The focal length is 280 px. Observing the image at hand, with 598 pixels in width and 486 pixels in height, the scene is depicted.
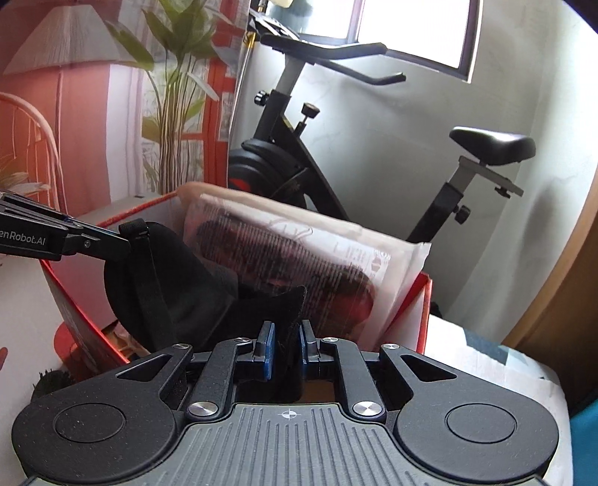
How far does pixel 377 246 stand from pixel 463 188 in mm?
561

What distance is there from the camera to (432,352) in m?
0.33

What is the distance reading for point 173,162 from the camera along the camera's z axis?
24.60 inches

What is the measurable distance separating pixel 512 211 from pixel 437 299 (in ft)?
1.69

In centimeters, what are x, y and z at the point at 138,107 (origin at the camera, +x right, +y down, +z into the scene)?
(-31.4, -32.5, 46.2)

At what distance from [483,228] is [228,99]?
96.6 centimetres

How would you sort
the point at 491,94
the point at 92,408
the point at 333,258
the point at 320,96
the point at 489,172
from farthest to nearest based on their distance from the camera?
the point at 320,96 > the point at 491,94 > the point at 489,172 > the point at 333,258 > the point at 92,408

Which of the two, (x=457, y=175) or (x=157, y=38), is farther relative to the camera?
(x=457, y=175)

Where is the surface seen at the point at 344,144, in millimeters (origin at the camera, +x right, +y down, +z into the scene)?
(219, -447, 992)

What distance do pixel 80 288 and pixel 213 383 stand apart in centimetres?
23.3

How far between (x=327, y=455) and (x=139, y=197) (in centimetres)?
64.9

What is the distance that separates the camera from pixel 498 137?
462mm

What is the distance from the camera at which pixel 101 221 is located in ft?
1.49

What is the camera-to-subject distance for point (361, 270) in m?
0.24

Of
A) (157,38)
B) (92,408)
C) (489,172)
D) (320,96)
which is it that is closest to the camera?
(92,408)

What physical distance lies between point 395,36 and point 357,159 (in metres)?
0.59

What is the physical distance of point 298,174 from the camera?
0.81 meters

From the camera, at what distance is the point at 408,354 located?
8.7 cm

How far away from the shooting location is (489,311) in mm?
625

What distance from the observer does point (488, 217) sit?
0.81 meters

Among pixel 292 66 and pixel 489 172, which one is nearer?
pixel 489 172

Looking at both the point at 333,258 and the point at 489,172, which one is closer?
the point at 333,258

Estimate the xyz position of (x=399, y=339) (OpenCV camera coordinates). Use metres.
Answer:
(0.098, 0.068, 0.223)
